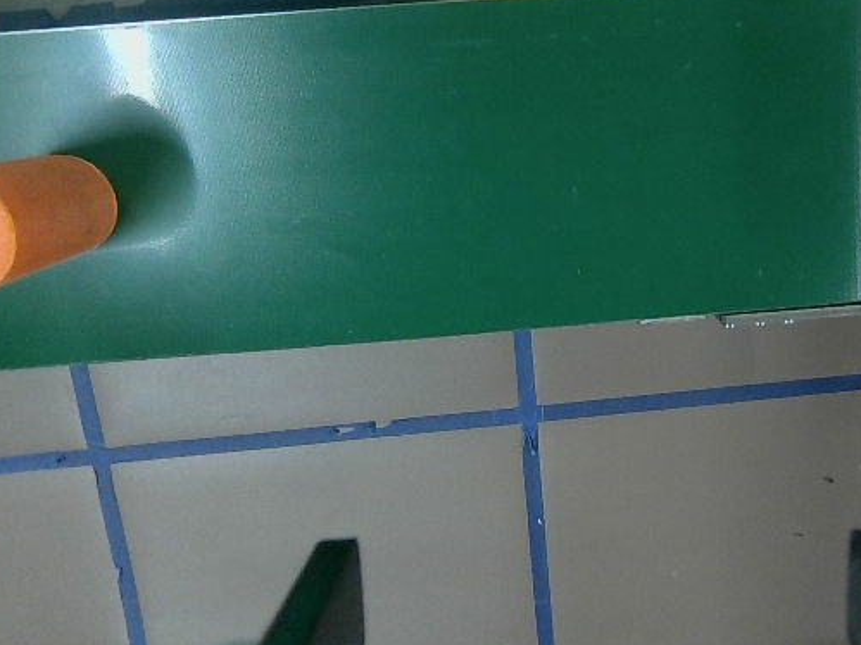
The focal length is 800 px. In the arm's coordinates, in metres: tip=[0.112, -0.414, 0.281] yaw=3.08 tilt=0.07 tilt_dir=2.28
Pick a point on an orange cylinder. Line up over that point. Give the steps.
Orange cylinder: at (50, 207)
Where the gripper would land: (545, 319)
Offset right in the picture ~ -0.193 m
Offset up in the picture ~ 0.061 m
Picture right, in the arm's axes = (cos(yaw), sin(yaw)) = (cos(3.08), sin(3.08)) = (-0.998, 0.062)
Picture up, in the arm's axes = (-sin(yaw), cos(yaw)) = (-0.062, -0.998)
Move = offset right * picture right + offset up * picture up = -0.193 * (-0.998, 0.062) + 0.061 * (-0.062, -0.998) = (0.189, -0.073) m
New position = tip + move = (0.112, -0.414) + (0.189, -0.073) = (0.301, -0.487) m
Length of the move = sqrt(0.189**2 + (-0.073)**2) = 0.203 m
Lined up already (within 0.02 m)? 0.203 >= 0.02, so no
